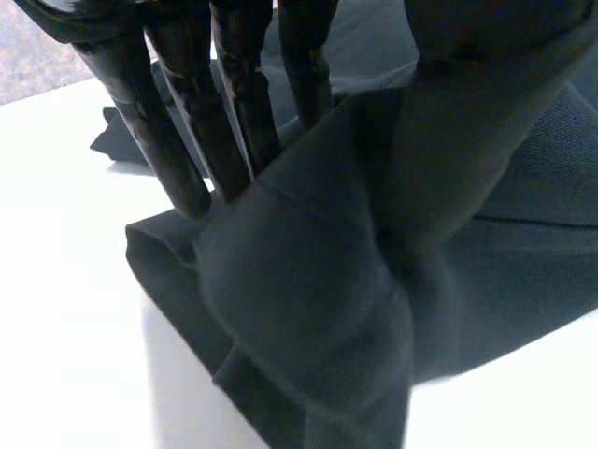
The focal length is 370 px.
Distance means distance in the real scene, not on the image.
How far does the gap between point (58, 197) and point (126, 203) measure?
7.6 cm

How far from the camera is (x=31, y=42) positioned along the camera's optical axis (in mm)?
529

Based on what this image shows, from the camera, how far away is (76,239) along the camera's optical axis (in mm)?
351

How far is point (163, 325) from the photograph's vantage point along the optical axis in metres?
0.29

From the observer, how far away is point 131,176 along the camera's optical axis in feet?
1.35

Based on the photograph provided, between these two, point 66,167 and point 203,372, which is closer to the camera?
point 203,372

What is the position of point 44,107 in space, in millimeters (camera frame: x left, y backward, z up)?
(366, -521, 173)

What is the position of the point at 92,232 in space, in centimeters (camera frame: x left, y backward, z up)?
(20.3, -35.7, -0.5)

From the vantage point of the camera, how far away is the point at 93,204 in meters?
0.38

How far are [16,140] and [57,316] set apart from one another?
296 millimetres

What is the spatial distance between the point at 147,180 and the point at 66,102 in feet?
0.79

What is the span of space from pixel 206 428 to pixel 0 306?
0.21 m

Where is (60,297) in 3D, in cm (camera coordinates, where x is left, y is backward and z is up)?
(20.3, -30.9, -6.0)

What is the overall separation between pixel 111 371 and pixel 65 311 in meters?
0.07

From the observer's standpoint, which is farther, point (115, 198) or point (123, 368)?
point (115, 198)

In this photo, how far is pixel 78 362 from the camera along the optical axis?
10.77 inches

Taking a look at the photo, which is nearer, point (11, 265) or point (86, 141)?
point (11, 265)

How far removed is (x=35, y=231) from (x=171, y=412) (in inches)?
9.28

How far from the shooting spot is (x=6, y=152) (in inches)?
17.46

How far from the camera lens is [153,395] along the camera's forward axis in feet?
0.85

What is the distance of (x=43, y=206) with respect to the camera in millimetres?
381
